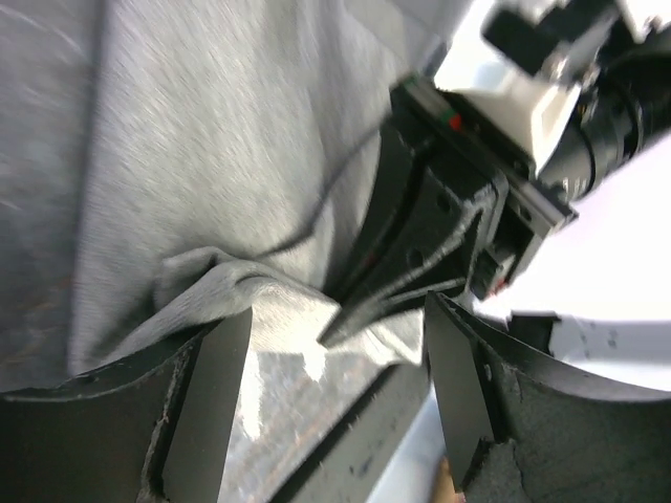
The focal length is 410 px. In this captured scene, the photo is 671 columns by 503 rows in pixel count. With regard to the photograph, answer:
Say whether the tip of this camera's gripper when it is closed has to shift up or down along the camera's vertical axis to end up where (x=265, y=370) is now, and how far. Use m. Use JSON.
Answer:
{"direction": "down", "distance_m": 0.037}

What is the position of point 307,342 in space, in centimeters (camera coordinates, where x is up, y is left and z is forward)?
(-4.5, 1.7, 21.0)

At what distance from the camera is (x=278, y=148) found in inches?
6.61

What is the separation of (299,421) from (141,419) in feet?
0.594

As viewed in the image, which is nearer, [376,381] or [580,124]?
[580,124]

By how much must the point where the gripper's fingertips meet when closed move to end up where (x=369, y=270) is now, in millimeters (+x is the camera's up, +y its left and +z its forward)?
(11, -14, 39)

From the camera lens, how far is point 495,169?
0.132m

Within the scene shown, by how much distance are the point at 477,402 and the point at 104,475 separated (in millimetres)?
75

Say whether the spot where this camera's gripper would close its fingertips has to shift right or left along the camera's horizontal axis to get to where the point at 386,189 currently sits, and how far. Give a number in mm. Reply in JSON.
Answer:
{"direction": "right", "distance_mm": 20}

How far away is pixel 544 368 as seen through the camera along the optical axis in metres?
0.081

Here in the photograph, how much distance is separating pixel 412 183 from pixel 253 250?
0.068 meters

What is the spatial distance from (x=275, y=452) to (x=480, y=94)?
198 mm

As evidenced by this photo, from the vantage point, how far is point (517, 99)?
0.377ft

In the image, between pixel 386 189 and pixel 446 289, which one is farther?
pixel 446 289

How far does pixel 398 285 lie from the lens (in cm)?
17.9

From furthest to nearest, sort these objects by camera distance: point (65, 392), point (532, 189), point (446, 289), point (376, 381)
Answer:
point (376, 381), point (446, 289), point (532, 189), point (65, 392)

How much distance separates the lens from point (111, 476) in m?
0.065

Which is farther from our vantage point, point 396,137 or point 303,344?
point 303,344

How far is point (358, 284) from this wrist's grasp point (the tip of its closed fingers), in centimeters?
4.6

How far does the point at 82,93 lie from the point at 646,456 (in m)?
0.128

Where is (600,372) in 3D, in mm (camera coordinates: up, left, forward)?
(-120, -261, 411)

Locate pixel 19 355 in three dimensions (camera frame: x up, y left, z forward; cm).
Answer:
(-2.5, 7.9, 10.0)

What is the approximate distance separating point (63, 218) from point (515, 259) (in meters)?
0.161

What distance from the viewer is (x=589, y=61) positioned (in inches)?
3.66

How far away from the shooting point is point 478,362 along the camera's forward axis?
0.094m

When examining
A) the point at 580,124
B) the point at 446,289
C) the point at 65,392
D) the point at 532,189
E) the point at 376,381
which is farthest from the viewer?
the point at 376,381

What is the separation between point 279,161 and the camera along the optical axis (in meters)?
0.170
